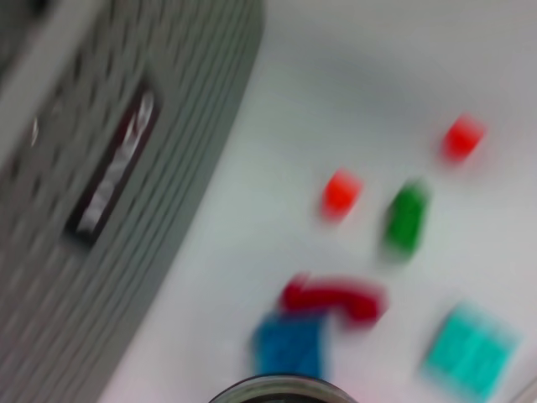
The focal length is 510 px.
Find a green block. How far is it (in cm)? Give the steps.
Pixel: (407, 211)
Edge pixels: (389, 213), (423, 220)
Size in pixels = √((423 − 389)² + (220 − 213)²) = 35 px
Physical size ≈ 1.8 cm
Depth = focal length × physical size ÷ size in pixels = 510 × 1.8 ÷ 35 = 26.2 cm
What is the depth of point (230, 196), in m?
0.29
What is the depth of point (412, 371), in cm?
24.7
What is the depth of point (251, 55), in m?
0.29
